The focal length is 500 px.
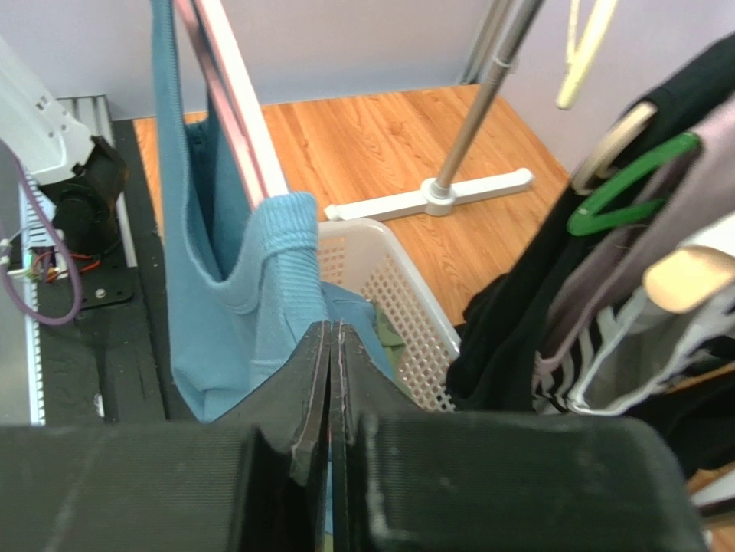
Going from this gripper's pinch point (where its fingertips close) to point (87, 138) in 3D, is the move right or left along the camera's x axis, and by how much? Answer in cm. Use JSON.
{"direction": "left", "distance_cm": 28.3}

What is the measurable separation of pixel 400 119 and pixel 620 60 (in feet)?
1.16

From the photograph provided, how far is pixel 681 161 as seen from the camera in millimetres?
288

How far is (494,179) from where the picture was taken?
83.4cm

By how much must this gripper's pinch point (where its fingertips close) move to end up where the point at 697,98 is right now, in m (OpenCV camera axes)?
(0.176, -0.105, 0.108)

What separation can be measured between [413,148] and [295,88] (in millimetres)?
255

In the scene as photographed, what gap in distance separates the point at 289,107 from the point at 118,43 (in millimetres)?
287

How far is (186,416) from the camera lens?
0.52 m

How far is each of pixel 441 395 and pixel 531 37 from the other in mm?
722

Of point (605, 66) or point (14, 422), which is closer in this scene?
point (14, 422)

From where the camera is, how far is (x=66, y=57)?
710mm

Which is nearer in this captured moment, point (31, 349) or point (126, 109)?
point (31, 349)

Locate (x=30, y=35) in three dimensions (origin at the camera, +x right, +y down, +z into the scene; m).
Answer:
(-0.486, -0.347, 0.668)

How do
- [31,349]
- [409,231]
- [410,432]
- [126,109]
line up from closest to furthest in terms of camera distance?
[410,432], [31,349], [409,231], [126,109]

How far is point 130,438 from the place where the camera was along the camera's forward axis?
32 mm

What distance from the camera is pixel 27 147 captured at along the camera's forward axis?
45.3 centimetres

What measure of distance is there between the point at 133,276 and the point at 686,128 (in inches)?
22.40

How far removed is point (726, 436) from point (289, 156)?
25.51 inches

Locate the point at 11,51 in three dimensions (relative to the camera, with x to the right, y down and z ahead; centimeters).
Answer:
(-32.2, -20.2, 41.7)

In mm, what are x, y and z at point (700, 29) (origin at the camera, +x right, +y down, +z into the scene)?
(437, -324, 679)

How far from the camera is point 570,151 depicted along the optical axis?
35.62 inches

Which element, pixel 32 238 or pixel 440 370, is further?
pixel 32 238

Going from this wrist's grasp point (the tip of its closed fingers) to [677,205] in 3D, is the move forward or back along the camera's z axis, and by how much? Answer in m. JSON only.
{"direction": "forward", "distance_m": 0.158}

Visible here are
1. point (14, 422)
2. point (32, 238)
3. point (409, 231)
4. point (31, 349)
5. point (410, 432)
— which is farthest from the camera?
point (409, 231)

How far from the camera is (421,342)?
55.7 cm

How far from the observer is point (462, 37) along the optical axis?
38.96 inches

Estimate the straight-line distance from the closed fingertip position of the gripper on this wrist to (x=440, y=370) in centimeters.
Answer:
40.8
